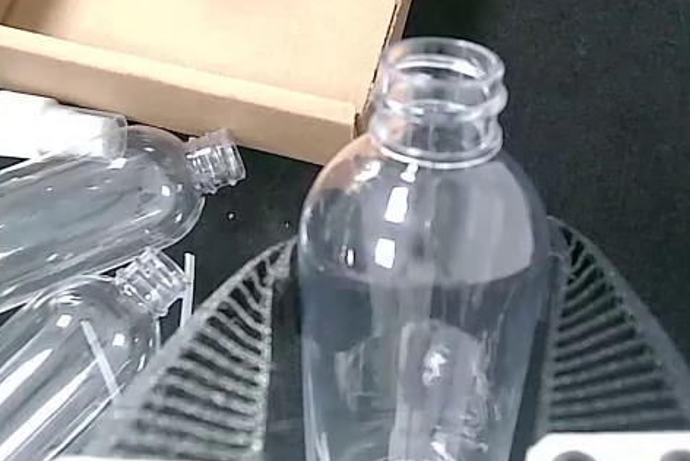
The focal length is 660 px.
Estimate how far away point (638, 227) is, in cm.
23.4
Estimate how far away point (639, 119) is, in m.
0.25
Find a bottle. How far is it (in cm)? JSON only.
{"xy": [51, 218], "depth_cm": 21.6}
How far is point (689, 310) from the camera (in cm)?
22.5
